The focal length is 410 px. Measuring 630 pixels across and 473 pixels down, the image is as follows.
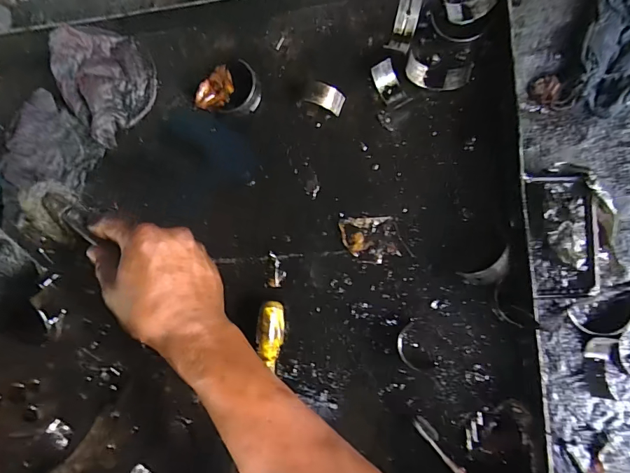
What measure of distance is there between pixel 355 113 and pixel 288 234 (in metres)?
0.170

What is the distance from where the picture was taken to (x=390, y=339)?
481 mm

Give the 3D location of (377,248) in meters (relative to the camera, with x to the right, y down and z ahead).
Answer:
(0.075, 0.015, 0.492)

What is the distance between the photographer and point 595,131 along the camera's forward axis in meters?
0.469

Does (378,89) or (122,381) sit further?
(378,89)

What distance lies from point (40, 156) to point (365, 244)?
453 mm

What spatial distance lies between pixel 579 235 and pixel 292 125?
13.88 inches

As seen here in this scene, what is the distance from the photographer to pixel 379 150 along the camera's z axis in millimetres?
498

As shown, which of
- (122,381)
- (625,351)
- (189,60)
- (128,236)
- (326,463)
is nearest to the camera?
(326,463)

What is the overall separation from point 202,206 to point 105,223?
222 mm

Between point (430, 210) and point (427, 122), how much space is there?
10.5 cm

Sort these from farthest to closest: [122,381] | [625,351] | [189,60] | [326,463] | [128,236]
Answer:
1. [189,60]
2. [625,351]
3. [122,381]
4. [128,236]
5. [326,463]

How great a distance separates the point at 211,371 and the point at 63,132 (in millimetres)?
471

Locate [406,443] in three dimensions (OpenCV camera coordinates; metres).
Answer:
(0.104, 0.236, 0.465)

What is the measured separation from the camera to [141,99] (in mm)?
561

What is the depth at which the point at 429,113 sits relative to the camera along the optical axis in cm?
48.8

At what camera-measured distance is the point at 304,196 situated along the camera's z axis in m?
0.511

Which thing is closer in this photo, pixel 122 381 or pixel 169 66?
pixel 122 381

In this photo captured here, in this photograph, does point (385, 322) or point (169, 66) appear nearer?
point (385, 322)

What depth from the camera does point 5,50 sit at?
0.594 m

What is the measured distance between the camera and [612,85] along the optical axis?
0.454m

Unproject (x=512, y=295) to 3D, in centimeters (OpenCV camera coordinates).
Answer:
(20.8, 6.2, 43.2)

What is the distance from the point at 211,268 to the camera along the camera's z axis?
0.320 metres
